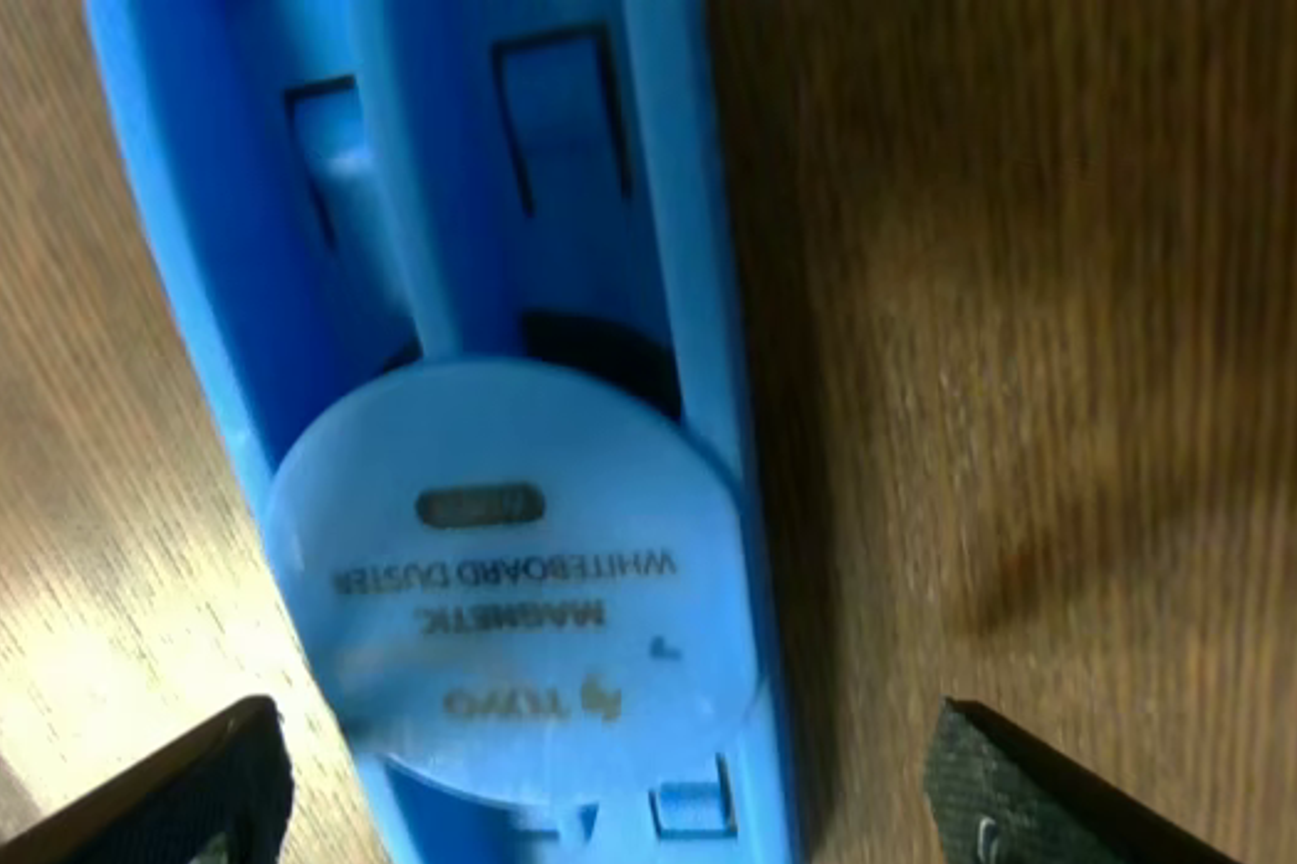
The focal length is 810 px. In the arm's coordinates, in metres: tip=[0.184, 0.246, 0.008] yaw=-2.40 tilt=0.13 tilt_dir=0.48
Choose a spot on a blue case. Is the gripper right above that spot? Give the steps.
Blue case: pixel (426, 164)
Where the gripper would land: (612, 737)
Offset right in the picture ≈ -0.018 m
Offset up in the picture ≈ 0.064 m
Picture right, in the arm's axes = (cos(yaw), sin(yaw)) = (cos(-2.40), sin(-2.40)) = (-0.737, -0.675)
Picture up, in the arm's axes = (-sin(yaw), cos(yaw)) = (0.675, -0.737)
Move = offset right × picture right + offset up × picture up = -0.018 × (-0.737, -0.675) + 0.064 × (0.675, -0.737) = (0.056, -0.035) m
Goal = tip + move = (0.184, 0.246) + (0.056, -0.035) = (0.240, 0.211) m
Length of the move = √(0.056² + (-0.035)²) = 0.066 m
Lined up (within 0.02 m)? 0.066 ≥ 0.02, so no
